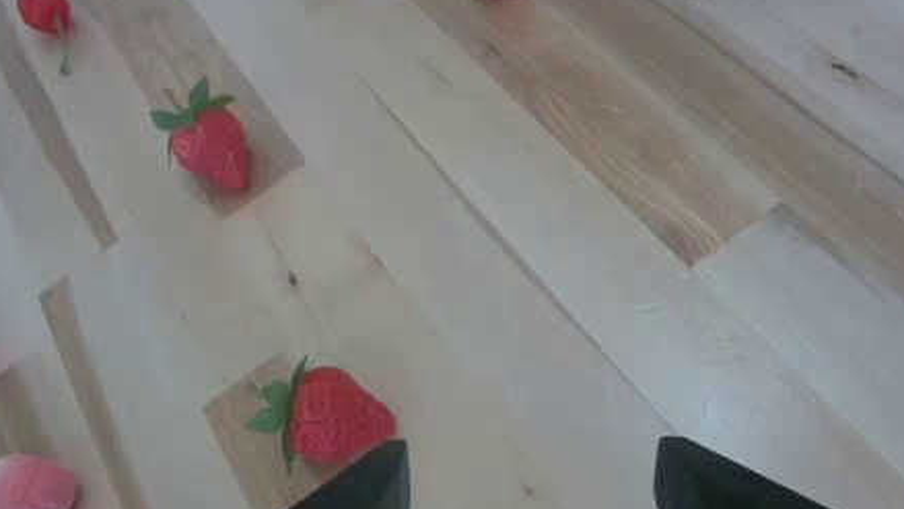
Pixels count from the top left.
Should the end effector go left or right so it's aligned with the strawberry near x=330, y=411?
That's left.
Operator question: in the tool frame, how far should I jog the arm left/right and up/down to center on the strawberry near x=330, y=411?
Move the gripper 0.058 m to the left and 0.041 m down.
